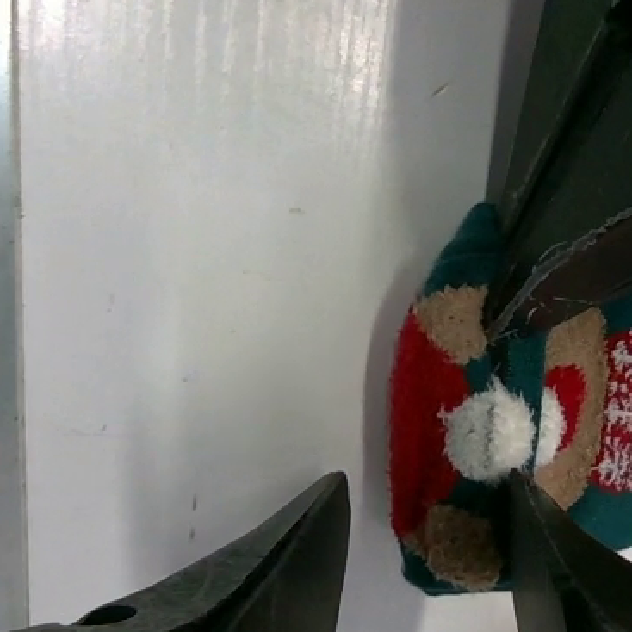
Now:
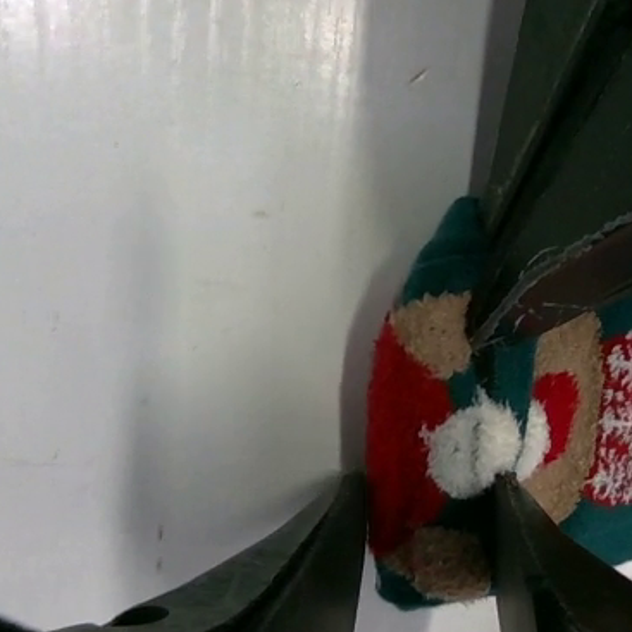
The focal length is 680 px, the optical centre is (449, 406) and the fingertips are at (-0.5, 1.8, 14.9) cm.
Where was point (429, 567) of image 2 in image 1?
[439, 545]
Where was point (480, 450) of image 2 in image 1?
[494, 433]
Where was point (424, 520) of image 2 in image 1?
[437, 499]
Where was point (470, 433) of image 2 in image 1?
[485, 416]
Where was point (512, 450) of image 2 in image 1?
[525, 436]
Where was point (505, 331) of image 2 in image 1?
[518, 323]
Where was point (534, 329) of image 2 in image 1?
[545, 323]
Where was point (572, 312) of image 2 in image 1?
[579, 307]
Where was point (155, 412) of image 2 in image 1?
[195, 389]
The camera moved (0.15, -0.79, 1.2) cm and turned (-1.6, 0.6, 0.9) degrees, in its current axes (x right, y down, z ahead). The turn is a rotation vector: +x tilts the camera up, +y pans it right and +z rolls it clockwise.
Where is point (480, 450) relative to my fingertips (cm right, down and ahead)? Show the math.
Same point in image 1: (494, 433)
Lens distortion: small
Corrected for the turn = (494, 433) rotated by (1.6, -0.6, -0.9) degrees = (487, 413)
Shift in y = 413 − 450 = -37 px
Pixels from centre = 413 − 406 = 7 px
Depth = (focal length × move down − pixels from centre × move ahead) / shift = (680 × (-0.79) − 7 × 1.2) / (-37) = (-537.2 − 8.4) / (-37) = -545.6 / (-37) = 14.7 cm
Right of the camera = (x − centre x) × depth / focal length = (480 − 449) × 14.7 / 680 = 0.7 cm
Down from the camera = (y − centre y) × depth / focal length = (450 − 406) × 14.7 / 680 = 1.0 cm
From the fingertips = (right, down, depth) − fingertips = (0.7, 1.0, 14.7) − (-0.5, 1.8, 14.9) = (1.2, -0.8, -0.2) cm
Between the fingers? maybe
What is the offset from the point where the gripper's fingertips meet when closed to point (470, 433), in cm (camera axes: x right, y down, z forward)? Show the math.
Same point in image 1: (485, 416)
Lens distortion: small
Corrected for the turn = (485, 416) rotated by (1.6, -0.6, -0.9) degrees = (478, 396)
Shift in y = 396 − 433 = -37 px
Pixels from centre = 396 − 406 = -10 px
Depth = (focal length × move down − pixels from centre × move ahead) / shift = (680 × (-0.79) − (-10) × 1.2) / (-37) = (-537.2 − (-12)) / (-37) = -525.2 / (-37) = 14.2 cm
Right of the camera = (x − centre x) × depth / focal length = (470 − 449) × 14.2 / 680 = 0.4 cm
Down from the camera = (y − centre y) × depth / focal length = (433 − 406) × 14.2 / 680 = 0.6 cm
From the fingertips = (right, down, depth) − fingertips = (0.4, 0.6, 14.2) − (-0.5, 1.8, 14.9) = (0.9, -1.2, -0.7) cm
Between the fingers? maybe
